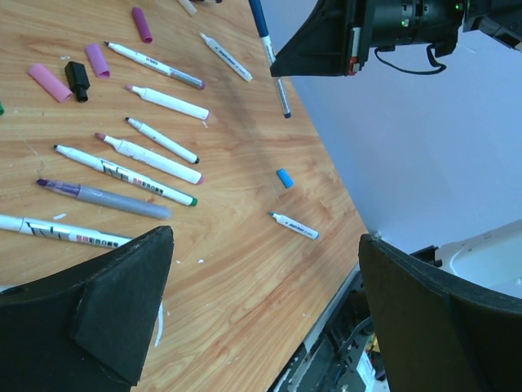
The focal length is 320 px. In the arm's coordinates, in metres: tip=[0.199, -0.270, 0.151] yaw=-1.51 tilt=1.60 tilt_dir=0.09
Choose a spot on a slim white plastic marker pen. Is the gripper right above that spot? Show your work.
Slim white plastic marker pen: at (148, 94)
Going straight down, the gripper lands at: (112, 315)
Error right in the picture ≈ -0.050 m (measured in the arm's xy plane; from this camera angle, the point appears right of the landing spot)
Error up in the picture ≈ 0.213 m
Picture right, in the arm's axes = (cos(yaw), sin(yaw)) = (cos(-1.51), sin(-1.51)) = (0.061, -0.998)
Picture up, in the arm's axes = (-sin(yaw), cos(yaw)) = (0.998, 0.061)
Move = error right × picture right + error up × picture up = -0.050 × (0.061, -0.998) + 0.213 × (0.998, 0.061) = (0.210, 0.063) m
New position = tip + move = (0.199, -0.270) + (0.210, 0.063) = (0.409, -0.207) m
Length of the move = √(0.210² + 0.063²) = 0.219 m
Lined up (within 0.02 m)? 0.219 ≥ 0.02, so no
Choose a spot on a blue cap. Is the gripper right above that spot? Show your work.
Blue cap: at (283, 175)
Going straight down, the gripper lands at: (112, 315)
Error right in the picture ≈ 0.175 m
Error up in the picture ≈ 0.274 m
Picture right, in the arm's axes = (cos(yaw), sin(yaw)) = (cos(-1.51), sin(-1.51)) = (0.061, -0.998)
Picture up, in the arm's axes = (-sin(yaw), cos(yaw)) = (0.998, 0.061)
Move = error right × picture right + error up × picture up = 0.175 × (0.061, -0.998) + 0.274 × (0.998, 0.061) = (0.284, -0.158) m
New position = tip + move = (0.199, -0.270) + (0.284, -0.158) = (0.483, -0.428) m
Length of the move = √(0.284² + (-0.158)²) = 0.325 m
Lined up (within 0.02 m)? 0.325 ≥ 0.02, so no
